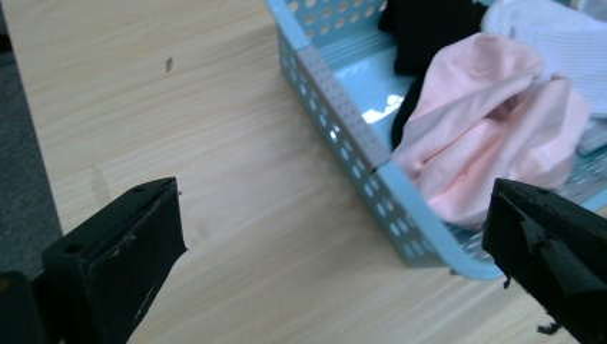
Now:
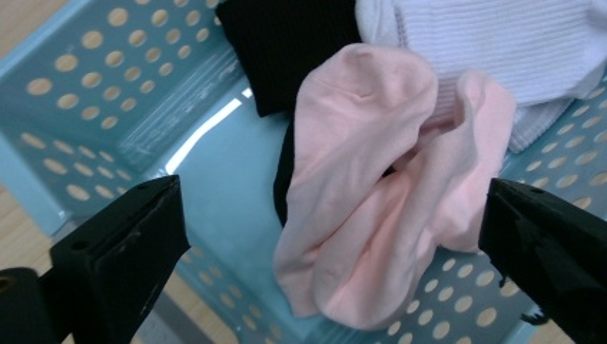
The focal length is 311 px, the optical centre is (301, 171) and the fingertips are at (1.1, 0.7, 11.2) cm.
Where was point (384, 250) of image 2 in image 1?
[479, 174]
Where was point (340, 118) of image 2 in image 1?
[457, 83]
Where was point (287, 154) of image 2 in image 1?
[410, 99]
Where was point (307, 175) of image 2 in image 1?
[423, 115]
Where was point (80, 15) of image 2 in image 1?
out of view
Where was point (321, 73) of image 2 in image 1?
[455, 47]
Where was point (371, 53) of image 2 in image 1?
[497, 38]
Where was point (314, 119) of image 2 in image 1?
[439, 78]
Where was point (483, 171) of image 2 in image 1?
[564, 140]
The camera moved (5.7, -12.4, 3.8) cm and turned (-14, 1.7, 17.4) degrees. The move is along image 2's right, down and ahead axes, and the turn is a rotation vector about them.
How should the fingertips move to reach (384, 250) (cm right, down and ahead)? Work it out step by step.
In image 1: (479, 174)
Lens distortion: small
With the camera's turn undone = (479, 174) rotated by (14, -1.7, -17.4) degrees = (456, 44)
Shift in y = 44 - 250 = -206 px
Pixels from centre = 44 - 171 = -127 px
Depth = (focal length · move down - pixels from centre · move ahead) / shift = (311 · (-12.4) - (-127) · 3.8) / (-206) = (-3856.4 - (-482.6)) / (-206) = -3373.8 / (-206) = 16.4 cm
Right of the camera = (x - centre x) · depth / focal length = (384 - 301) · 16.4 / 311 = 4.4 cm
Down from the camera = (y - centre y) · depth / focal length = (250 - 171) · 16.4 / 311 = 4.2 cm
From the fingertips = (right, down, depth) - fingertips = (4.4, 4.2, 16.4) - (1.1, 0.7, 11.2) = (3.3, 3.5, 5.2) cm
Would the fingertips close on that exact spot? no
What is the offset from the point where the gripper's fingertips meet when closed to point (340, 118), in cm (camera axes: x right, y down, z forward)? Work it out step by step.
In image 1: (457, 83)
Lens distortion: small
With the camera's turn undone = (457, 83) rotated by (14, -1.7, -17.4) degrees = (415, -53)
Shift in y = -53 - 118 = -171 px
Pixels from centre = -53 - 171 = -224 px
Depth = (focal length · move down - pixels from centre · move ahead) / shift = (311 · (-12.4) - (-224) · 3.8) / (-171) = (-3856.4 - (-851.2)) / (-171) = -3005.2 / (-171) = 17.6 cm
Right of the camera = (x - centre x) · depth / focal length = (340 - 301) · 17.6 / 311 = 2.2 cm
Down from the camera = (y - centre y) · depth / focal length = (118 - 171) · 17.6 / 311 = -3.0 cm
From the fingertips = (right, down, depth) - fingertips = (2.2, -3.0, 17.6) - (1.1, 0.7, 11.2) = (1.1, -3.7, 6.4) cm
Would the fingertips close on that exact spot? no
